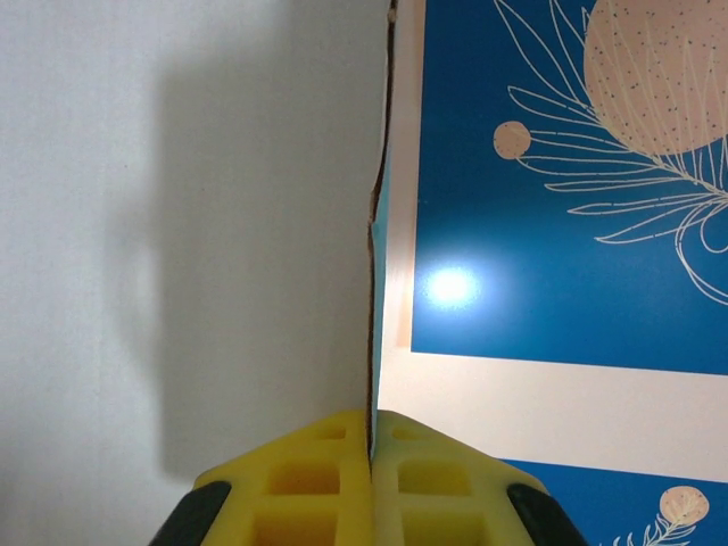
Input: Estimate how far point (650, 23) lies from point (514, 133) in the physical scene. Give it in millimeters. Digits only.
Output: 144
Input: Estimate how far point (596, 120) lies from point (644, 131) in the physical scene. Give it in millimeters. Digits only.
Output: 45
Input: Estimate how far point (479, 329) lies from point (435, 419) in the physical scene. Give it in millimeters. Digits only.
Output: 123
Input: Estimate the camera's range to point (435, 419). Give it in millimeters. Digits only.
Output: 521
